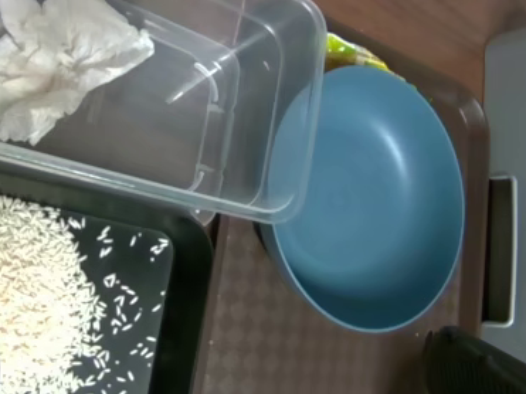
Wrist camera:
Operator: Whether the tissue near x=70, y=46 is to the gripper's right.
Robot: no
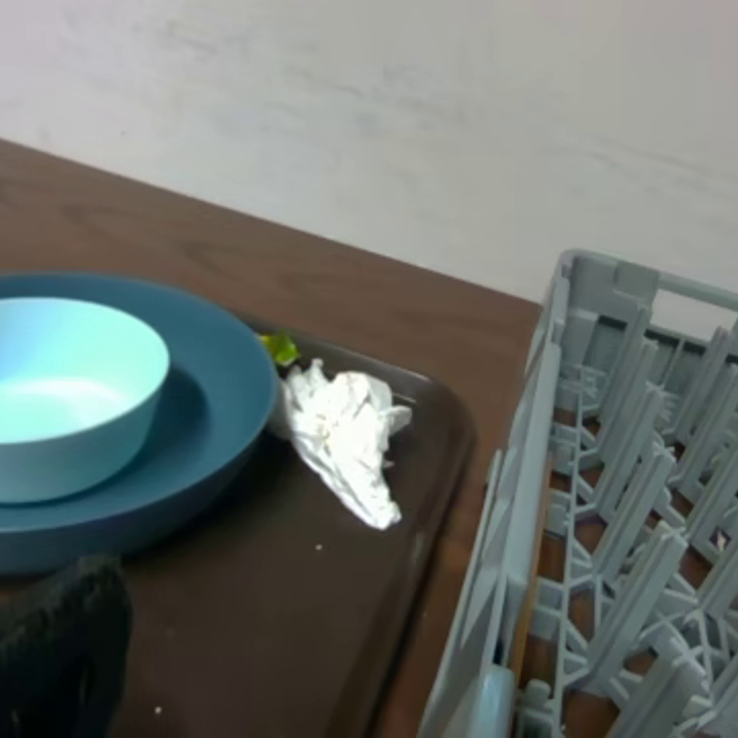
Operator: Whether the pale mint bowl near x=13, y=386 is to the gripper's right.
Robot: no
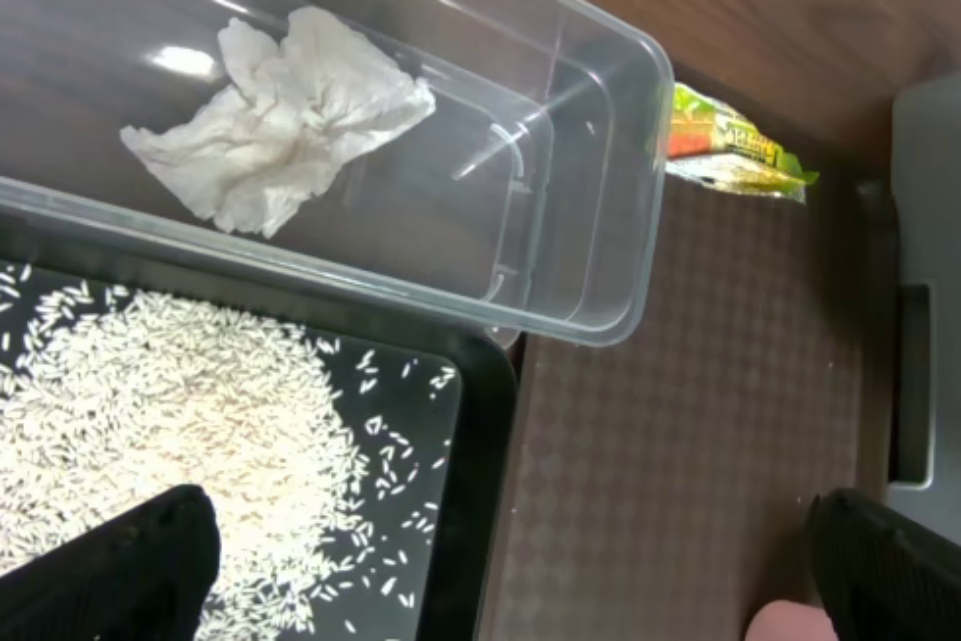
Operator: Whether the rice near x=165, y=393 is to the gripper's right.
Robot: no
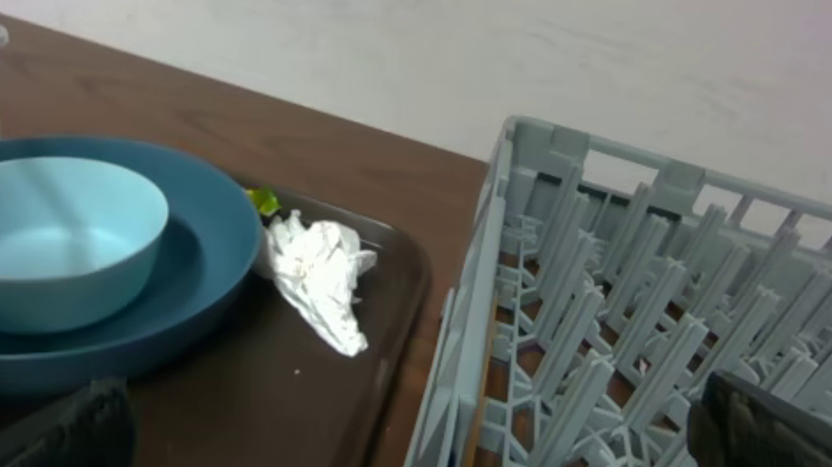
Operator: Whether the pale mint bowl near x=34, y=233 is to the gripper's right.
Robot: no
